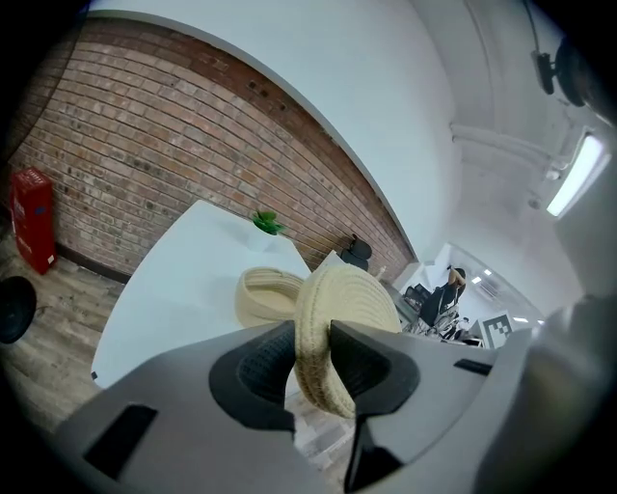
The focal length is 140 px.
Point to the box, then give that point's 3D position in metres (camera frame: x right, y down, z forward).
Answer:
(265,293), at (-0.120, 0.123, 0.377)

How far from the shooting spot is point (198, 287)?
0.271 m

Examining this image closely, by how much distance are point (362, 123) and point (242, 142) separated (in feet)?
2.221

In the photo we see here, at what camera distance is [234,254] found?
0.465m

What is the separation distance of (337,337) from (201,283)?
0.328 m

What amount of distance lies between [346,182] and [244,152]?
71.1 cm

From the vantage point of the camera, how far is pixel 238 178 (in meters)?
0.692

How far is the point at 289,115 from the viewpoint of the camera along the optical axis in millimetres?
619

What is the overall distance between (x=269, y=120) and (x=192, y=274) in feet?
2.605

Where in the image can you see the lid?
(349, 294)

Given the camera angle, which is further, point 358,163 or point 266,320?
point 358,163

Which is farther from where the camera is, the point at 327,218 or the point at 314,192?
the point at 327,218

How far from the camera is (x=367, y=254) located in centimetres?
128.6

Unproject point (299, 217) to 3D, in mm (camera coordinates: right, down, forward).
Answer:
(-72, -213, 983)

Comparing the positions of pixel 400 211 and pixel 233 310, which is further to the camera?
pixel 400 211

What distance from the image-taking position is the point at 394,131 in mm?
777

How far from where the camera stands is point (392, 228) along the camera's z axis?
1.585 m

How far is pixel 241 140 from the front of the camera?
0.597m

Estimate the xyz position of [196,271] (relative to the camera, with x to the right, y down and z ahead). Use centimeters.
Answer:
(-27.6, 5.6, 30.0)
